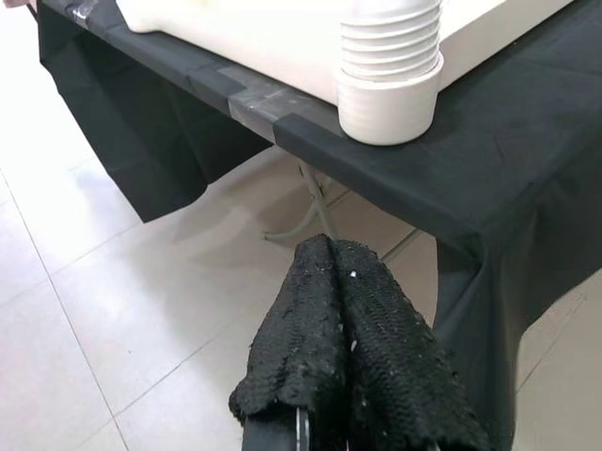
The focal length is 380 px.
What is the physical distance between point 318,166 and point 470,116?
0.107m

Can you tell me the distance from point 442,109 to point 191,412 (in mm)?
874

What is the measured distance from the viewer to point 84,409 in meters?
0.914

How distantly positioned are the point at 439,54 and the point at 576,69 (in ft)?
0.411

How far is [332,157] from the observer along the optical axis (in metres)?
0.257

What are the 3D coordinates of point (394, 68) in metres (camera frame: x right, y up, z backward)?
(0.049, 0.088, -0.206)

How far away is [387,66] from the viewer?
20.6 cm

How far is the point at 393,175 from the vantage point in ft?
0.752

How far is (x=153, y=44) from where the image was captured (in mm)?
441

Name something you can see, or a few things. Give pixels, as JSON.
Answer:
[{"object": "folding metal leg", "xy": [316, 203]}]

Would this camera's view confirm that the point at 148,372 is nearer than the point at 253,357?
No

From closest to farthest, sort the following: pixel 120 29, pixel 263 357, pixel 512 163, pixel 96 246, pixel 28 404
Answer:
pixel 263 357 < pixel 512 163 < pixel 120 29 < pixel 28 404 < pixel 96 246

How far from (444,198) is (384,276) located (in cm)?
14.8

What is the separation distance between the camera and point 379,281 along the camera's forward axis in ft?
0.244

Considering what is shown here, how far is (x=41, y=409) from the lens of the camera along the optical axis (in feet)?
3.043

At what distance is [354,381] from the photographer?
63 mm

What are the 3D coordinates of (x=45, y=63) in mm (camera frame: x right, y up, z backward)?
(-537, 348, -782)

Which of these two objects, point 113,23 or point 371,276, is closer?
point 371,276
